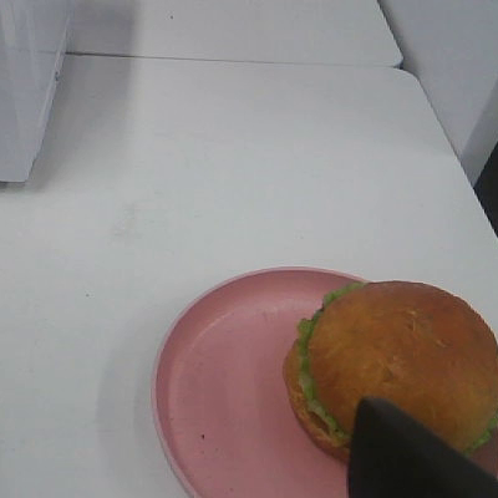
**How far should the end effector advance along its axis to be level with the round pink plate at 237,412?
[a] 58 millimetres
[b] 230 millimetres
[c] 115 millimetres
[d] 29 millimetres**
b

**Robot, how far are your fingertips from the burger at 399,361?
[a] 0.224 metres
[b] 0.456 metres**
a

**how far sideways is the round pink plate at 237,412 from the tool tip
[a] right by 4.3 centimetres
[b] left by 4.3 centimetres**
a

